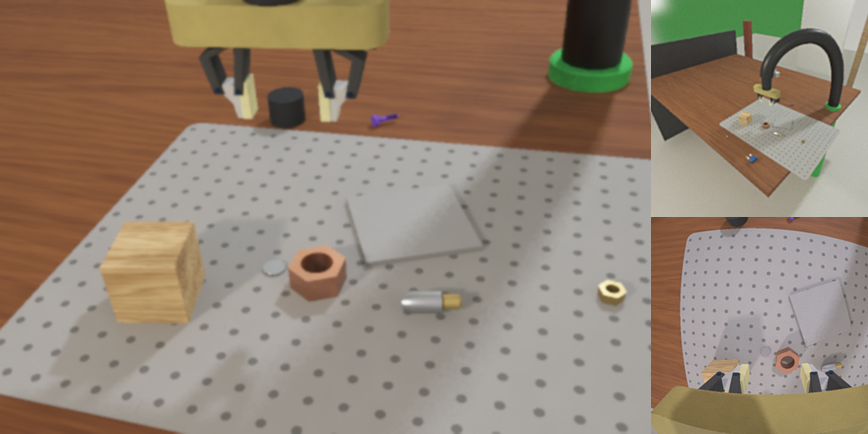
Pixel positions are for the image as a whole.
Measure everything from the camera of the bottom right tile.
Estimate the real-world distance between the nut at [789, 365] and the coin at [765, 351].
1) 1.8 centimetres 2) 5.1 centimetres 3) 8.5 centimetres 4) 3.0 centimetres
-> 2
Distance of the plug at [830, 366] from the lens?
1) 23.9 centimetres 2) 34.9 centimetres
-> 1
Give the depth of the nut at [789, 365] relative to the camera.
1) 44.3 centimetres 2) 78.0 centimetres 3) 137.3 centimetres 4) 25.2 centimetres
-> 4
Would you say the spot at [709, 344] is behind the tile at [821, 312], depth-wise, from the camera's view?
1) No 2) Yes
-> 2
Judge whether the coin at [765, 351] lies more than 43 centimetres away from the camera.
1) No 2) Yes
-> 1
